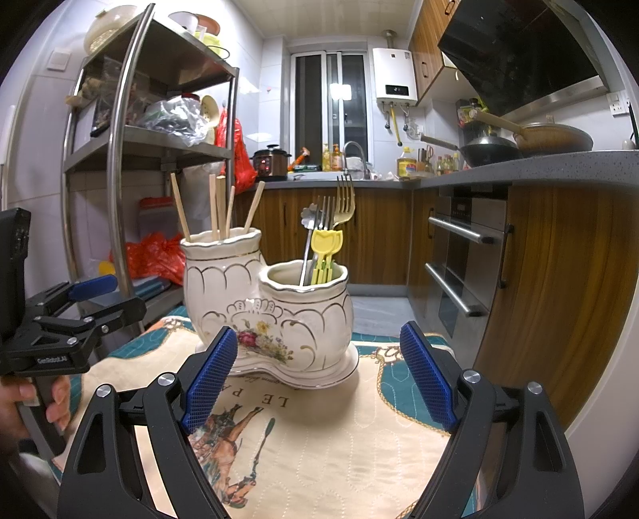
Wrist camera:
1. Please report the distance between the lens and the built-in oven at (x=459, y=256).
From the viewpoint of this photo, the built-in oven at (x=459, y=256) is 75 centimetres away.
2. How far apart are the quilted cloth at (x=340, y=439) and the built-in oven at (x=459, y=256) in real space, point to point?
As the crow flies, the quilted cloth at (x=340, y=439) to the built-in oven at (x=459, y=256) is 76 centimetres.
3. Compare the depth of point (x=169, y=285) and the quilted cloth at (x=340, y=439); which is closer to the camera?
Between point (x=169, y=285) and the quilted cloth at (x=340, y=439), the one more in the foreground is the quilted cloth at (x=340, y=439).
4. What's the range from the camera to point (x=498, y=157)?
From where the picture was taken, point (x=498, y=157) is about 78 centimetres away.
